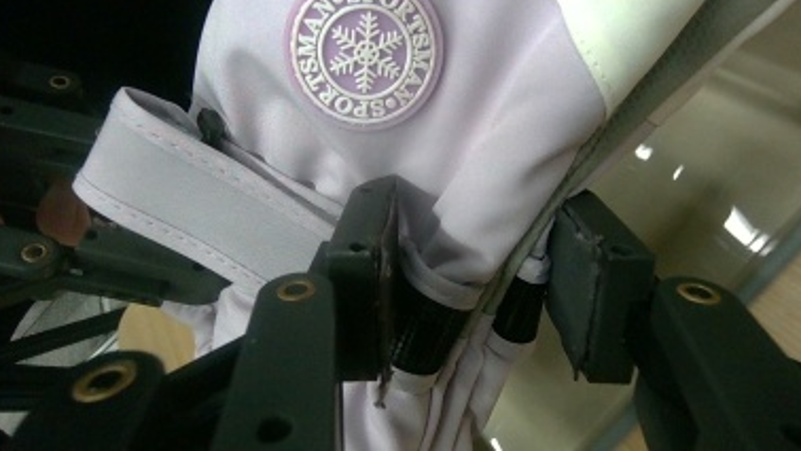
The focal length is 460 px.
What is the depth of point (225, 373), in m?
0.063
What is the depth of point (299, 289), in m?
0.069
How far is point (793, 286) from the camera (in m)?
0.189
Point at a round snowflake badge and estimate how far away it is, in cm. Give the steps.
Pixel: (365, 45)
Edge pixels: (293, 72), (433, 25)
Apparent size = sqrt((433 - 293)^2 + (72 - 25)^2) = 148 px
Real size ≈ 2.8 cm
Distance from the camera = focal length * real size / apparent size = 460 * 2.8 / 148 = 8.7 cm
